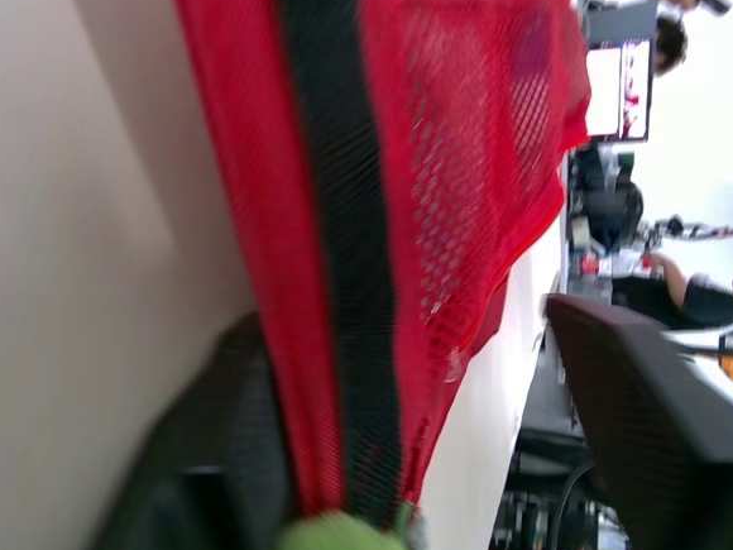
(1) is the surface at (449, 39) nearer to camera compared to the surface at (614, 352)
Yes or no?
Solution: No.
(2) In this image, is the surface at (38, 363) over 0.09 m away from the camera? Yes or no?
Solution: No.
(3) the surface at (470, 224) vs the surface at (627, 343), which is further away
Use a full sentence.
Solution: Ranking the surface at (470, 224) and the surface at (627, 343) by depth, the farther comes out as the surface at (470, 224).
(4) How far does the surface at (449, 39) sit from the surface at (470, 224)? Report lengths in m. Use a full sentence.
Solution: Taking depth into account, the surface at (470, 224) and the surface at (449, 39) are 0.047 m apart.
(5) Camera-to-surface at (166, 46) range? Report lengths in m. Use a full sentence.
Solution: The image puts the surface at (166, 46) at a depth of 0.073 m.
